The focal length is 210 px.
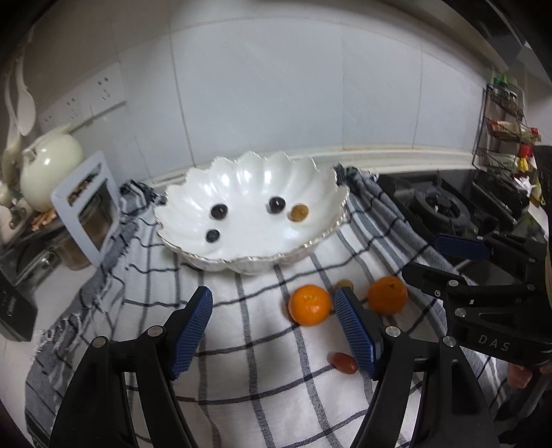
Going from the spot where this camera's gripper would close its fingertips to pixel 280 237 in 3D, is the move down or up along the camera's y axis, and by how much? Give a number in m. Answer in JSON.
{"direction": "up", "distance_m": 0.030}

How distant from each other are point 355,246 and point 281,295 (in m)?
0.133

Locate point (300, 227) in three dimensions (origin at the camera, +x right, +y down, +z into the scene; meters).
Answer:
(0.041, -0.009, 0.320)

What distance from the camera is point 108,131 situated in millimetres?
299

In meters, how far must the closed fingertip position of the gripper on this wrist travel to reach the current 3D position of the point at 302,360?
0.111

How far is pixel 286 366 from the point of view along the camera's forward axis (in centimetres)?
18.1

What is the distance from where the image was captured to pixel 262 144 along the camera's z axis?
0.420 metres

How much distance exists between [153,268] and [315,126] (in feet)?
1.377

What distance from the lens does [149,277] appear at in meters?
0.274

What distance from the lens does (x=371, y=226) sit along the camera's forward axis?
12.17 inches

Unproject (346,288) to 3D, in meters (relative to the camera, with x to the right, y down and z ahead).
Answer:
(0.041, 0.030, 0.111)

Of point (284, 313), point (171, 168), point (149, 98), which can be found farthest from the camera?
point (171, 168)

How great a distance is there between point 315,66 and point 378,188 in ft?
0.904

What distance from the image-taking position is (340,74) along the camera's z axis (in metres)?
0.339

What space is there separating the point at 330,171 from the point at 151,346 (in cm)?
33.5

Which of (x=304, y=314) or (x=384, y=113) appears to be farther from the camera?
(x=384, y=113)

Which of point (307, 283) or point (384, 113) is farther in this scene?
point (384, 113)

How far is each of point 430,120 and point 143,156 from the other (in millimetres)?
767

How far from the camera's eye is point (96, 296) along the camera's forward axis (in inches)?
9.23

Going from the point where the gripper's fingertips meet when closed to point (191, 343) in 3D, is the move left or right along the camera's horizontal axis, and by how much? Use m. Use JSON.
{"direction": "left", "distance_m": 0.037}

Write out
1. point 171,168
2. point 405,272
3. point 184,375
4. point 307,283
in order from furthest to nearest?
point 171,168 > point 307,283 > point 184,375 > point 405,272

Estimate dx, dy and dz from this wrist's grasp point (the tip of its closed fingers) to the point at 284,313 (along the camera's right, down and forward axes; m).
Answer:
(0.013, 0.055, 0.097)

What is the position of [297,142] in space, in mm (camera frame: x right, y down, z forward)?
(53, -201, 432)

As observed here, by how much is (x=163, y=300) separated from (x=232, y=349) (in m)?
0.117

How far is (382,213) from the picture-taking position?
0.301 m

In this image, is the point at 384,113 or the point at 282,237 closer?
the point at 282,237

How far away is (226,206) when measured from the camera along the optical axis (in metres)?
0.345
